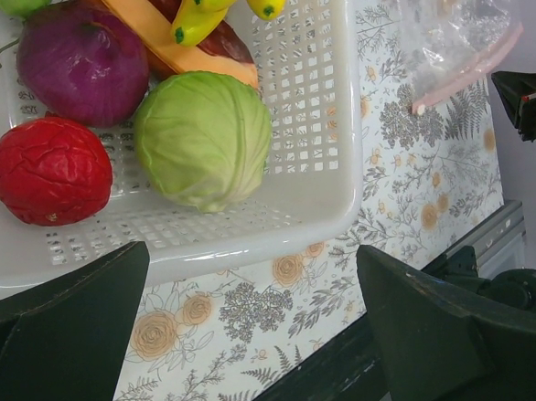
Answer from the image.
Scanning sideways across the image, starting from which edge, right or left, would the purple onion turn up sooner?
left
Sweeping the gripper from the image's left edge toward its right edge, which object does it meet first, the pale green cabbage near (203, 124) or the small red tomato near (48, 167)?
the small red tomato
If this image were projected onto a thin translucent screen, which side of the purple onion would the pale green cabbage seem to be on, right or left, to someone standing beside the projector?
right
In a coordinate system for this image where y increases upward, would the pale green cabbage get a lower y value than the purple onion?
yes
